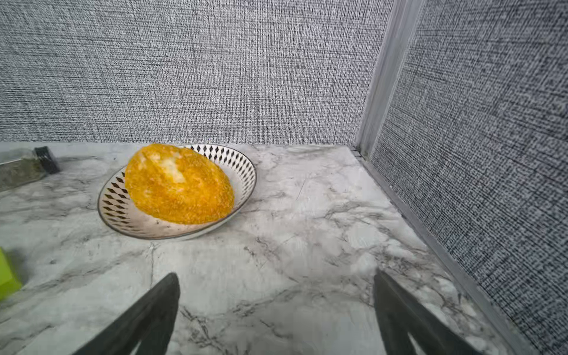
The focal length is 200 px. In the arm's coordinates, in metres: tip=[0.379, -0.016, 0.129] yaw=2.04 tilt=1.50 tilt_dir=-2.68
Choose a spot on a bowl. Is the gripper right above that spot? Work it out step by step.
Bowl: pixel (115, 199)
Spot straight below the gripper: below the picture
Error right in the picture ≈ -0.214 m
Error up in the picture ≈ 0.153 m
Picture right, in the arm's axes = (cos(yaw), sin(yaw)) = (cos(2.04), sin(2.04)) = (-0.452, 0.892)
Picture up, in the arm's axes = (-sin(yaw), cos(yaw)) = (-0.892, -0.452)
Move = error right × picture right + error up × picture up = -0.214 × (-0.452, 0.892) + 0.153 × (-0.892, -0.452) = (-0.040, -0.260) m
Goal = tip + move = (0.379, -0.016) + (-0.040, -0.260) = (0.339, -0.276) m
Distance to move = √((-0.040)² + (-0.260)²) = 0.263 m
Lined up (within 0.02 m)? 0.263 ≥ 0.02, so no
